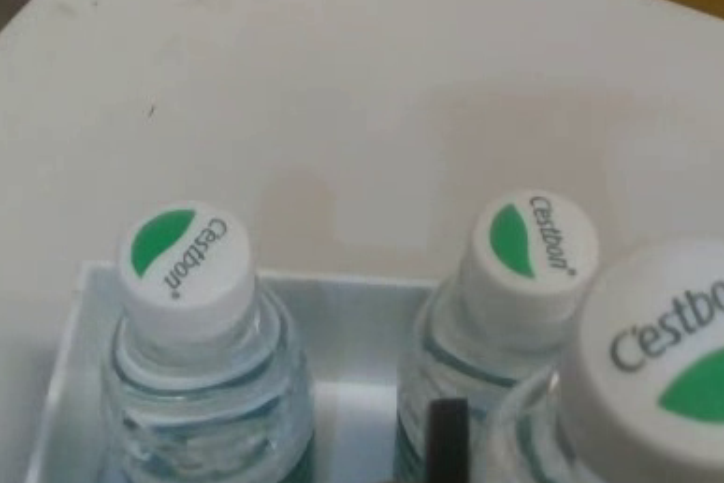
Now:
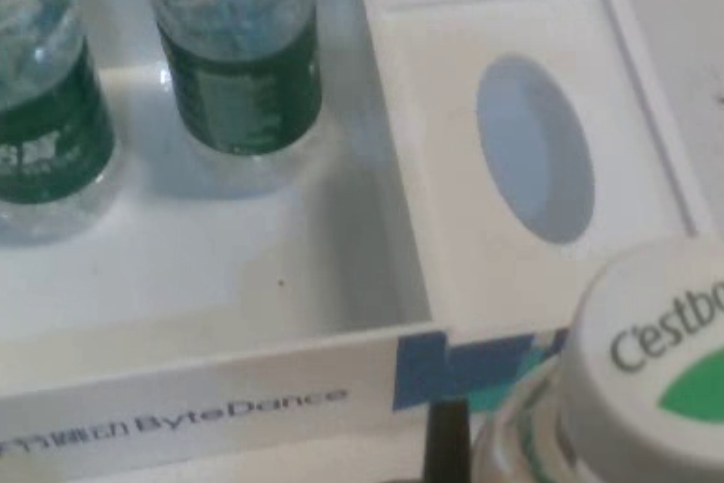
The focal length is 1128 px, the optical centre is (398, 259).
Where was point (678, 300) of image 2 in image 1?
moved
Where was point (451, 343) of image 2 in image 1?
out of view
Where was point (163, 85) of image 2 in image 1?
[386, 415]
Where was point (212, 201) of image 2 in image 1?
out of view
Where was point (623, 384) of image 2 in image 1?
moved
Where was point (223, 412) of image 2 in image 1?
out of view
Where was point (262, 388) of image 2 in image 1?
out of view
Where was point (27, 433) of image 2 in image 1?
out of view
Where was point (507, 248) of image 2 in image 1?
out of view
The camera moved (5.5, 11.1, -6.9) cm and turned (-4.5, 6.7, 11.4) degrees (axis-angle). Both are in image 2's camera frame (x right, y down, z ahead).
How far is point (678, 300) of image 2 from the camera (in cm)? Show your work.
In image 1: it moved, so can't triangulate
Depth by eye ≈ 14.2 cm
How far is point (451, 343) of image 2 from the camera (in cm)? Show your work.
In image 1: out of view, so can't triangulate
Depth by eye ≈ 38.0 cm
